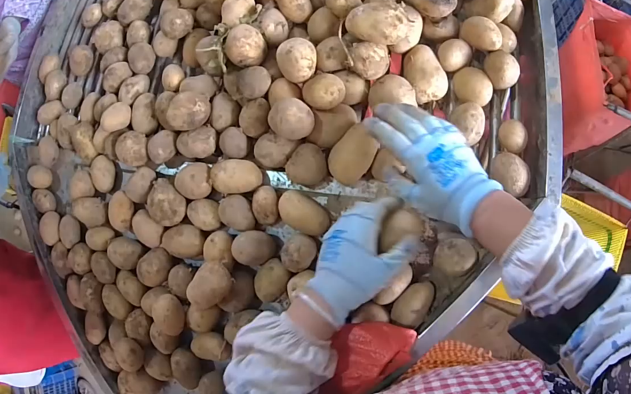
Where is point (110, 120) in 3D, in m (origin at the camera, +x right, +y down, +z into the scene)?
(-0.321, -0.111, 0.469)

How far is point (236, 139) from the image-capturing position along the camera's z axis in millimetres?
465

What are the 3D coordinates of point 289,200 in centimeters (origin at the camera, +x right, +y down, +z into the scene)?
(-3.3, 0.4, 44.8)

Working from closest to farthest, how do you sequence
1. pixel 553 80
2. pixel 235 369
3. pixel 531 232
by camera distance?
1. pixel 531 232
2. pixel 235 369
3. pixel 553 80

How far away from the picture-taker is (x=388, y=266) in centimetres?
35.2

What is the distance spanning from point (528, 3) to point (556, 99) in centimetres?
18.9

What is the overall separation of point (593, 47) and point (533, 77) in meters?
0.303

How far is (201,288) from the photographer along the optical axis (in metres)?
0.415

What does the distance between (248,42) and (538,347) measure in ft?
1.612

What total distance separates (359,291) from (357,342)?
71 mm

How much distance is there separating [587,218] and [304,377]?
53.9cm

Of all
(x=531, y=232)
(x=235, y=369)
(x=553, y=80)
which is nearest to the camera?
(x=531, y=232)

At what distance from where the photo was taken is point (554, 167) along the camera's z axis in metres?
0.379

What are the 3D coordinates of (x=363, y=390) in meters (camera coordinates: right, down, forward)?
(0.049, 0.228, 0.365)

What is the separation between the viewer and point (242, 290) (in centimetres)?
45.3

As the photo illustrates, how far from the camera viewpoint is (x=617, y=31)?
1.947ft

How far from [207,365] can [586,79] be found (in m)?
0.899

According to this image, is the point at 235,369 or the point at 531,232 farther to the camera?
the point at 235,369

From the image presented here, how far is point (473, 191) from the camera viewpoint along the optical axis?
0.320m

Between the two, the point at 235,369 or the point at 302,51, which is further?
the point at 302,51

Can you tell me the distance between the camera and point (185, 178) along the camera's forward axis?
0.456 metres

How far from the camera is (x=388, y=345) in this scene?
36.4 cm
